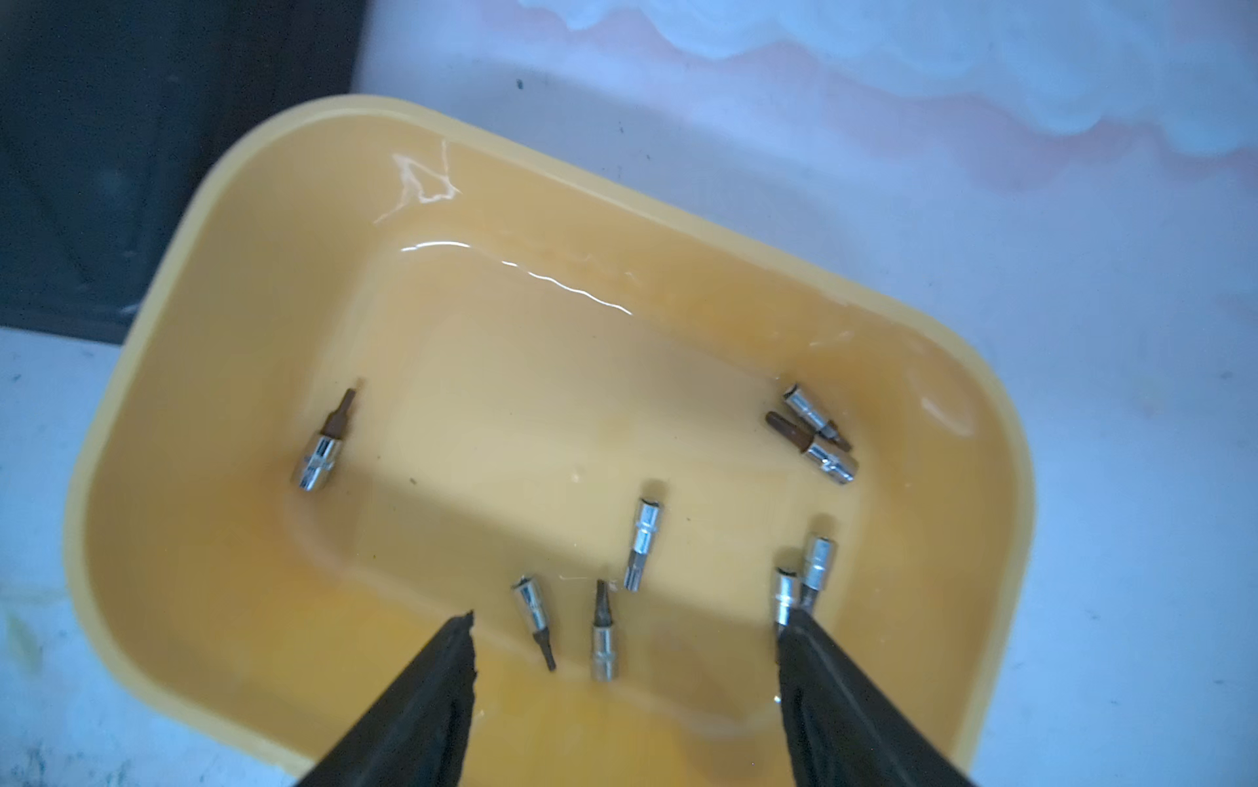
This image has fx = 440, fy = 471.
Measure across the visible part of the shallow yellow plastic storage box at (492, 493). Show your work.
Physical size ~ 24.1 cm
Edges: (126, 347), (990, 691)
Size in the image = sqrt((990 - 126)**2 + (691 - 347)**2) = 930 px
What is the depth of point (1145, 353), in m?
0.186
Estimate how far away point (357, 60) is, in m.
0.191
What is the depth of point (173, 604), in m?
0.129
